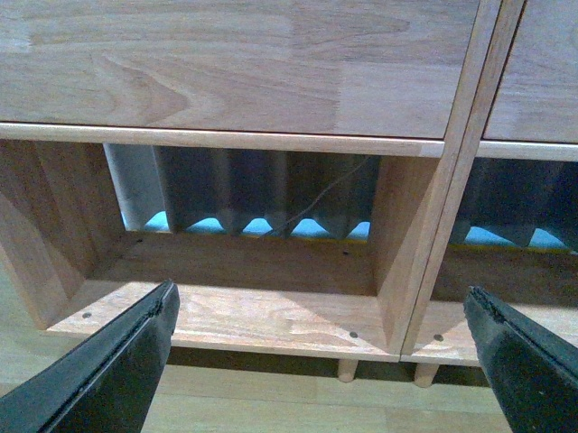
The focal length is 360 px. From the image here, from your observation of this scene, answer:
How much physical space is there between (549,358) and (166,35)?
0.378 meters

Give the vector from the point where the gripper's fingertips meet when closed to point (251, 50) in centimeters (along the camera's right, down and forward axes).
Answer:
(-4.4, -18.4, 24.0)

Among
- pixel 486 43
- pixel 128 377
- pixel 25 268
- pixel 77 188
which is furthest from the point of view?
pixel 77 188

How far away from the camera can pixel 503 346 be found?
0.279 ft

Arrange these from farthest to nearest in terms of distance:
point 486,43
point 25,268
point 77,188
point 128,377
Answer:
point 77,188 → point 25,268 → point 486,43 → point 128,377

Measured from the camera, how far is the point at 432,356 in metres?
0.543

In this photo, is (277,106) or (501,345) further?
(277,106)

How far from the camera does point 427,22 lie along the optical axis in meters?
0.322

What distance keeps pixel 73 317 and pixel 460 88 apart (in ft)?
2.161

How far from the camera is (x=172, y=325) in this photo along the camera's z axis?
9.8 cm

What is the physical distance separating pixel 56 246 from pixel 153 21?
43.3cm

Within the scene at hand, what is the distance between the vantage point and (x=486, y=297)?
3.69 inches

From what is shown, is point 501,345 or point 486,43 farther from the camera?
point 486,43

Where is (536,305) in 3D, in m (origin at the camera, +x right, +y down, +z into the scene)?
(0.451, 0.154, 0.651)

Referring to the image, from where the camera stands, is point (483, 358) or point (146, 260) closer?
point (483, 358)

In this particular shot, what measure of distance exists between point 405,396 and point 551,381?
674 millimetres

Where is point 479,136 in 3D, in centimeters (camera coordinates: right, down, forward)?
(19.5, -8.7, 36.7)

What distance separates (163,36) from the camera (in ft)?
1.122

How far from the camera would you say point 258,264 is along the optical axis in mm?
749

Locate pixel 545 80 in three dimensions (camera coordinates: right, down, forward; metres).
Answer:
(0.245, -0.134, 0.340)

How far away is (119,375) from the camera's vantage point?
7.3 cm

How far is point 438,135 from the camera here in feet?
1.212

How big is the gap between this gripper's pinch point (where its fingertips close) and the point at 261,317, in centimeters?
54.4

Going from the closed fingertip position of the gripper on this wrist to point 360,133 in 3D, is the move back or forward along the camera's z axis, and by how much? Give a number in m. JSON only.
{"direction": "forward", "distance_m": 0.271}

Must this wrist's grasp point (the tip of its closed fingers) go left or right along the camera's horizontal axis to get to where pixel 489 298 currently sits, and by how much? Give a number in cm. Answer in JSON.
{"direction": "right", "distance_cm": 4.3}

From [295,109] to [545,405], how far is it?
0.331 m

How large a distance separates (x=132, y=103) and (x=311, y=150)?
19.3 cm
